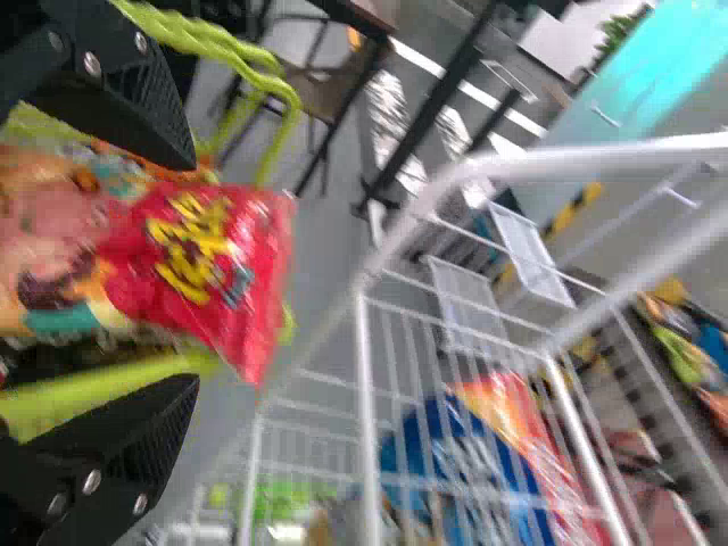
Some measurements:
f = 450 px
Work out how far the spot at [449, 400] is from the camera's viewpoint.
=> 45.8 centimeters
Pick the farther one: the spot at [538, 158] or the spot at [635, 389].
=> The spot at [635, 389]
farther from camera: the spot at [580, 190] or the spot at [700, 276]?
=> The spot at [580, 190]
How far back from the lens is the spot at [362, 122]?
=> 316.4 centimeters
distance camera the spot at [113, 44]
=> 11.1 centimeters
